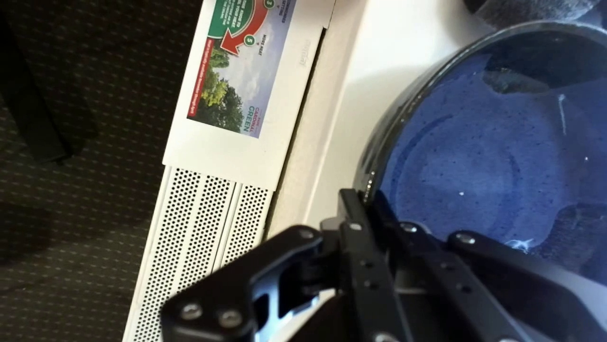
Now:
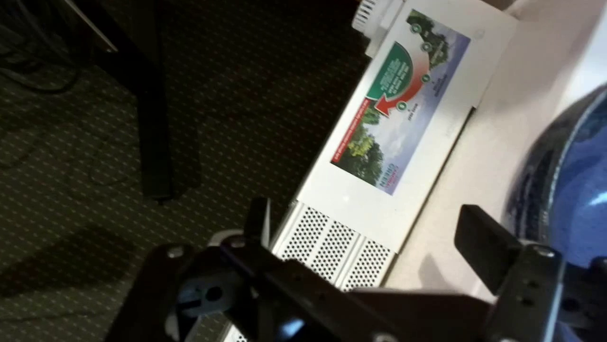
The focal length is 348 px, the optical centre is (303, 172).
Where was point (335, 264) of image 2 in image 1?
[219, 215]
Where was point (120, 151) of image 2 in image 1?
out of view
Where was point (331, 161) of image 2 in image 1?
[187, 117]
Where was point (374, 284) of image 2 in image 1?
[260, 223]
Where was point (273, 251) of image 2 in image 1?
[153, 218]
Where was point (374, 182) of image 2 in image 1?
[238, 129]
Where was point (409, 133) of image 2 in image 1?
[263, 69]
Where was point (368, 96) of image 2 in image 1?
[210, 35]
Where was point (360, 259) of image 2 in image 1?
[241, 205]
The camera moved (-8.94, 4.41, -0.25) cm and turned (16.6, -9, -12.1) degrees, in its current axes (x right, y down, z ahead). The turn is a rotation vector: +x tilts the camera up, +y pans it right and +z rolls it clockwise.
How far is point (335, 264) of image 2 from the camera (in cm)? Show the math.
Match in image 1: (219, 215)
Lens distortion: small
Without the rotation = (219, 215) rotated by (-16.6, 9, 12.1) degrees = (253, 307)
Disparity in x = 253 - 335 = -82 px
Pixels from centre = 253 - 303 = -50 px
Depth = (focal length * move right - pixels from centre * move ahead) / disparity = (348 * (-8.94) - (-50) * (-0.25)) / (-82) = (-3111.12 - 12.5) / (-82) = -3123.62 / (-82) = 38.1 cm
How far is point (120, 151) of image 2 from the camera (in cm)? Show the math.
Match in image 1: out of view, so can't triangulate
Depth by eye ~ 98.6 cm
